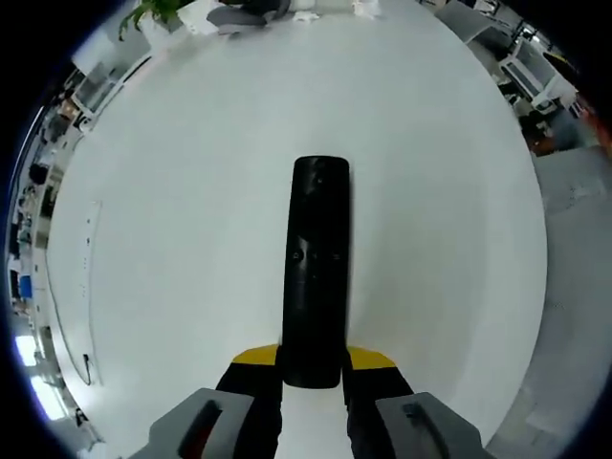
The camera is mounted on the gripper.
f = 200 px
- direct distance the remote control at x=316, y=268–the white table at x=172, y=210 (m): 0.134
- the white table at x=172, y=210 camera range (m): 0.140
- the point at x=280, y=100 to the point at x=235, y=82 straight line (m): 0.078
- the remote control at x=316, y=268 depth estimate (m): 0.114
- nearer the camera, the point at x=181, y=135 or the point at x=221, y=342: point at x=221, y=342
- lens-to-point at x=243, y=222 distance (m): 0.135
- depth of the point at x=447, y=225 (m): 0.130
